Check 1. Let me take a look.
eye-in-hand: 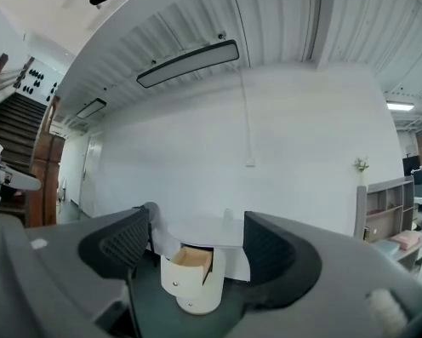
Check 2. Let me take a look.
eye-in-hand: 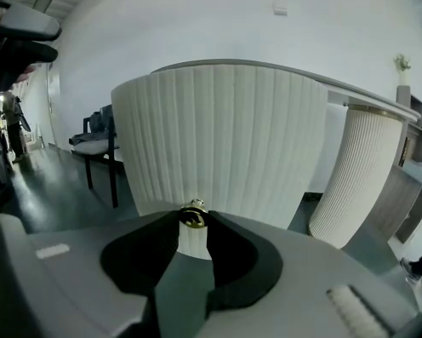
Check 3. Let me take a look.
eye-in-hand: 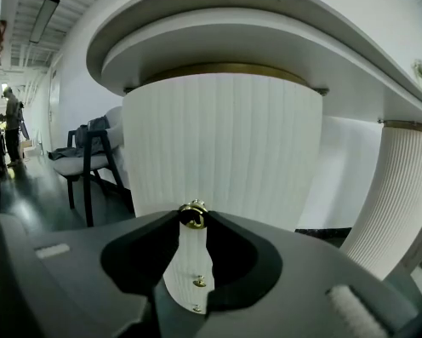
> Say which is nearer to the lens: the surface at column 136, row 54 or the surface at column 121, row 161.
The surface at column 136, row 54.
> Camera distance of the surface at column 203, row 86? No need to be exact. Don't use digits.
Nine centimetres.
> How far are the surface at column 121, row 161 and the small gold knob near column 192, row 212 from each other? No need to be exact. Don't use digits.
One hundred eight centimetres.
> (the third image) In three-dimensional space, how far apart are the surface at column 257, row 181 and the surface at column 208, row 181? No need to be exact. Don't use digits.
Four centimetres.
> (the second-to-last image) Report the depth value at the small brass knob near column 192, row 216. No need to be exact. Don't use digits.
Eleven centimetres.
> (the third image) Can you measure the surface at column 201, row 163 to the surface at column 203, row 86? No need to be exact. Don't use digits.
Six centimetres.
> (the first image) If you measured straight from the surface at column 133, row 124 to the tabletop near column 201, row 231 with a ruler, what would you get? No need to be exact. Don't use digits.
Two hundred seven centimetres.
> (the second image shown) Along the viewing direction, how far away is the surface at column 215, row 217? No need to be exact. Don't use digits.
Ten centimetres.
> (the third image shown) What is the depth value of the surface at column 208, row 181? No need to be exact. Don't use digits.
Eleven centimetres.
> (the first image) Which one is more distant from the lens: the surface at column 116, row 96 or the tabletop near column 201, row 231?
The surface at column 116, row 96.
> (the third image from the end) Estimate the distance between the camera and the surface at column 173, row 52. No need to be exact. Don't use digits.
One hundred ten centimetres.
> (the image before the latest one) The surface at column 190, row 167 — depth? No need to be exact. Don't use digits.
Eleven centimetres.
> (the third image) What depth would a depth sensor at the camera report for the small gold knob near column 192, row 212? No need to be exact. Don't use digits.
Eleven centimetres.
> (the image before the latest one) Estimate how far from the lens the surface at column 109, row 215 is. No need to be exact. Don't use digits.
Seventy-one centimetres.
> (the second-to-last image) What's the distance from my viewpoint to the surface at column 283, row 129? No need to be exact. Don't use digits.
Ten centimetres.
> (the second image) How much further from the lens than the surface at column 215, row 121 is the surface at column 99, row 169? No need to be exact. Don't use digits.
One hundred seven centimetres.
